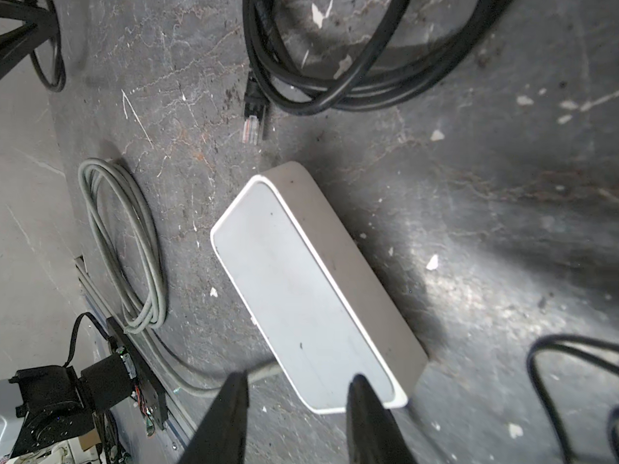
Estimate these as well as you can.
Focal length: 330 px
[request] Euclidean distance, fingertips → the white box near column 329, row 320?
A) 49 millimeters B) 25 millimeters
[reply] A
